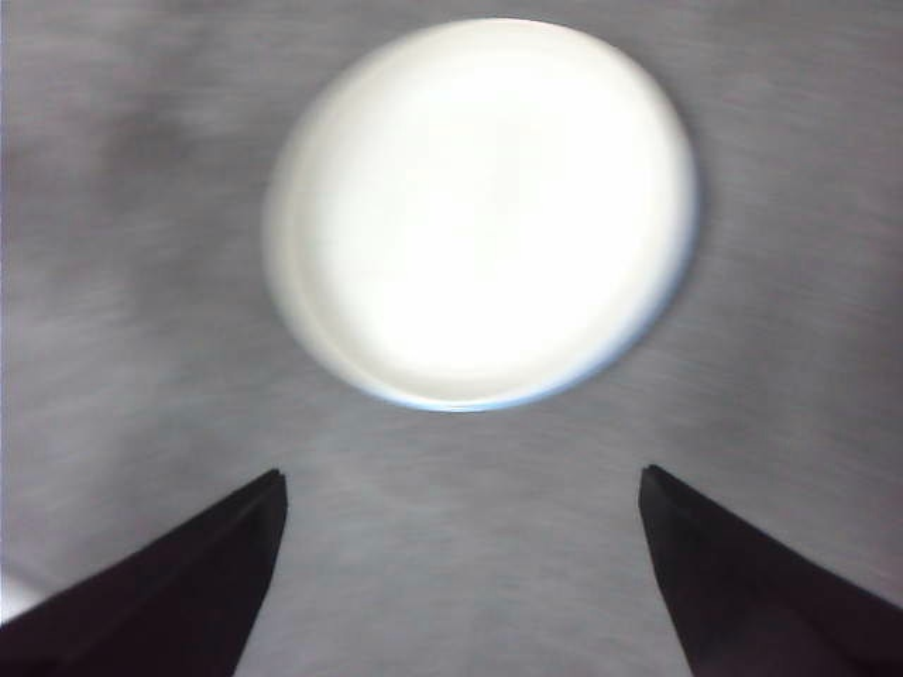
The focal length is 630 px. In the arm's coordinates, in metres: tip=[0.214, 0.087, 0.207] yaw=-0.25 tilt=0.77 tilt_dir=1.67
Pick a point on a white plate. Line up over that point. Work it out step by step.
White plate: pixel (480, 212)
Where the gripper would land: (588, 531)
Offset right in the picture ≈ -0.047 m
Offset up in the picture ≈ 0.164 m
Picture right, in the arm's axes = (cos(yaw), sin(yaw)) = (cos(-0.25), sin(-0.25)) = (0.969, -0.247)
Picture up, in the arm's axes = (-sin(yaw), cos(yaw)) = (0.247, 0.969)
Move = offset right · picture right + offset up · picture up = -0.047 · (0.969, -0.247) + 0.164 · (0.247, 0.969) = (-0.005, 0.171) m
New position = tip + move = (0.214, 0.087) + (-0.005, 0.171) = (0.209, 0.258) m
Length of the move = √((-0.005)² + 0.171²) = 0.171 m
Lined up before the move (within 0.02 m)? 0.171 ≥ 0.02, so no
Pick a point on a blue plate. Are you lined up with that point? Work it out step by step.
Blue plate: pixel (423, 404)
Where the gripper would land: (588, 531)
Offset right in the picture ≈ -0.074 m
Offset up in the picture ≈ 0.058 m
Picture right, in the arm's axes = (cos(yaw), sin(yaw)) = (cos(-0.25), sin(-0.25)) = (0.969, -0.247)
Picture up, in the arm's axes = (-sin(yaw), cos(yaw)) = (0.247, 0.969)
Move = offset right · picture right + offset up · picture up = -0.074 · (0.969, -0.247) + 0.058 · (0.247, 0.969) = (-0.057, 0.074) m
New position = tip + move = (0.214, 0.087) + (-0.057, 0.074) = (0.157, 0.161) m
Length of the move = √((-0.057)² + 0.074²) = 0.093 m
Lined up (within 0.02 m)? 0.093 ≥ 0.02, so no
